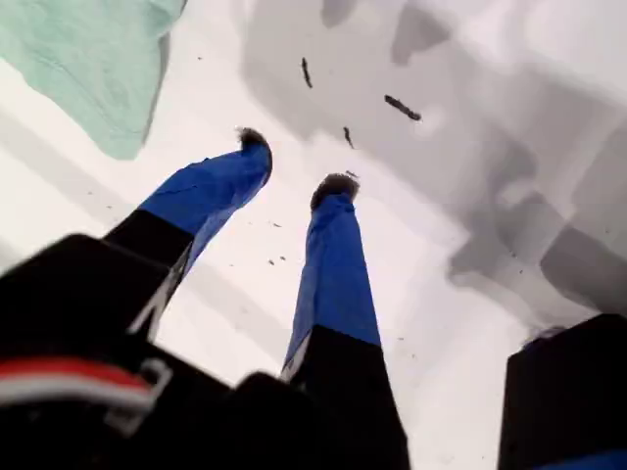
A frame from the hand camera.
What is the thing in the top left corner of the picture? A pale green cloth
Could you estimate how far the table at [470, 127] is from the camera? 16.0 centimetres
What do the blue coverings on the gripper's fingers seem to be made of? They look like they are made of blue tape.
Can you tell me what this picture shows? A robot gripper with two blue-wrapped, dark-tipped fingers hovers over a white surface scattered with small dark bits, with a pale green cloth off to one side.
